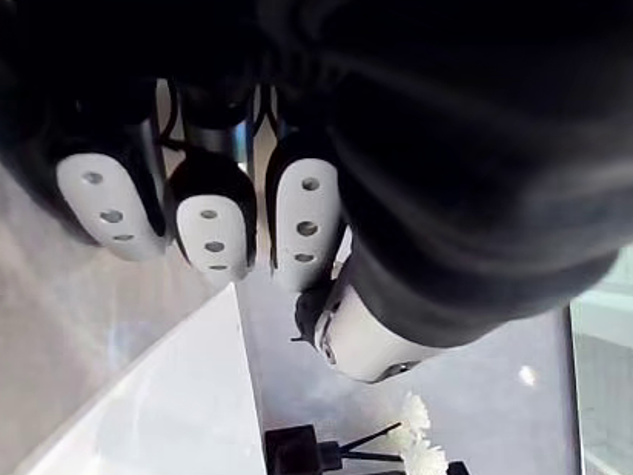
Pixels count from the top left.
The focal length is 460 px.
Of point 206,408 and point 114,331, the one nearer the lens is point 114,331.
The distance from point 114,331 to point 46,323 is 37 millimeters.
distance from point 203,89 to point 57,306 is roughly 67 millimeters
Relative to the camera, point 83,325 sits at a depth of 123 millimeters.
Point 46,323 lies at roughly 107 millimeters from the camera.
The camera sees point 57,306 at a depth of 111 millimeters.
